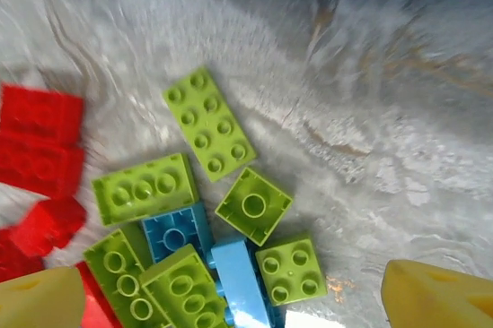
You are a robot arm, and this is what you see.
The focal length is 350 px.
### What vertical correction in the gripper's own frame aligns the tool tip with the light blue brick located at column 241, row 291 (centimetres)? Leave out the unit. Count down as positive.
7.4

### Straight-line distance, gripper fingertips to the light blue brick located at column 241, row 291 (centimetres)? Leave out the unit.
9.8

